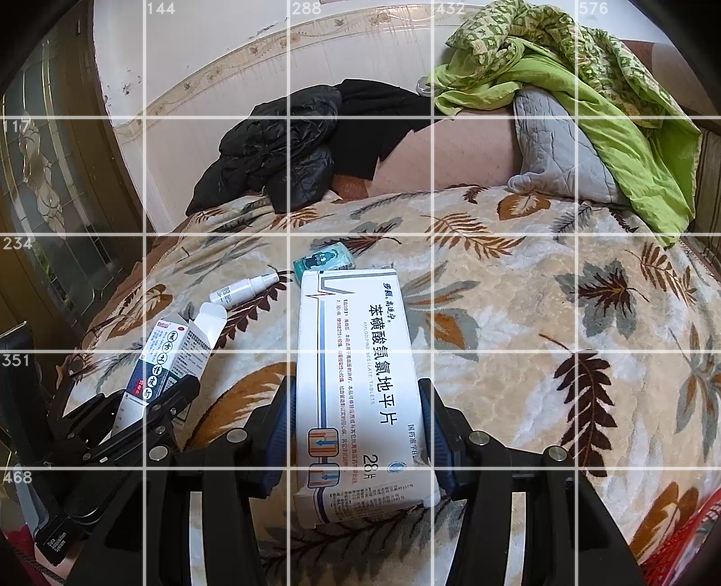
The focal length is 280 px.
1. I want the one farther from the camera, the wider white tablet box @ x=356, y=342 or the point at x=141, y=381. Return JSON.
{"estimate": "point at x=141, y=381"}
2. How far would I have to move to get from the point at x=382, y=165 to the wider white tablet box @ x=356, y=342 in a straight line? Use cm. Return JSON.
{"estimate_cm": 58.2}
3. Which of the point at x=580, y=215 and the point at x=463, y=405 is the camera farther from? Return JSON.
{"estimate": "point at x=580, y=215"}
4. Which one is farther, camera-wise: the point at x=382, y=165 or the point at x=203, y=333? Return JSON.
{"estimate": "point at x=382, y=165"}
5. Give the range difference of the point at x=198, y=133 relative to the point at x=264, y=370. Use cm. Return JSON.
{"estimate_cm": 50.2}
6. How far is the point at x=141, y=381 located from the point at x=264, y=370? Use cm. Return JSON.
{"estimate_cm": 12.4}
